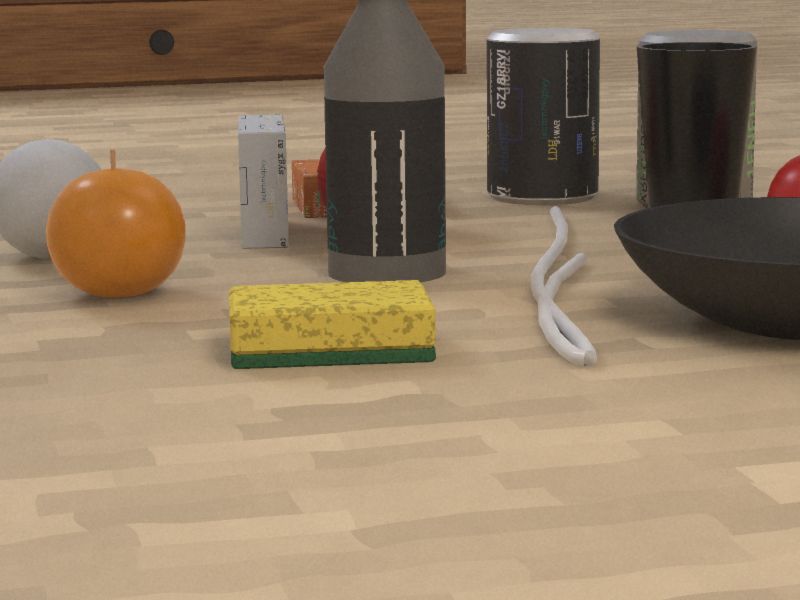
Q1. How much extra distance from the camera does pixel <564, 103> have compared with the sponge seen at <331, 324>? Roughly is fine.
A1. 16 inches

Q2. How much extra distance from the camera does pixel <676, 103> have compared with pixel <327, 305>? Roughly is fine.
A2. 9 inches

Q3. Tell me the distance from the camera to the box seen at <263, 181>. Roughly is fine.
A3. 41 inches

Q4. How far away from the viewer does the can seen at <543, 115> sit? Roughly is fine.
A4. 46 inches

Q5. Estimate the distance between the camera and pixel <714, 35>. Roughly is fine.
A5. 45 inches

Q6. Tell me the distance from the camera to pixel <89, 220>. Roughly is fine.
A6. 35 inches

